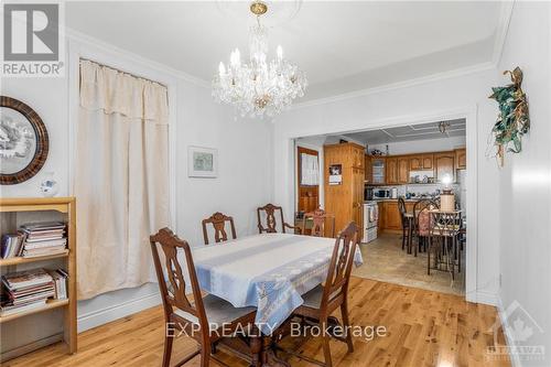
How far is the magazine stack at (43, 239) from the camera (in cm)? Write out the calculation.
Endpoints: (19, 231), (67, 231)
True size: about 36.0 cm
Size in pixels = 67 - 19 = 48 px
Focal length: about 270 px
Depth = focal length * true size / size in pixels = 270 * 36.0 / 48 = 202.5 cm
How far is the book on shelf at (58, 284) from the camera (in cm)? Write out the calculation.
Endpoints: (56, 269), (63, 299)
True size: about 24.3 cm
Size in pixels = sqrt((63 - 56)^2 + (299 - 269)^2) = 31 px
Depth = focal length * true size / size in pixels = 270 * 24.3 / 31 = 211.6 cm
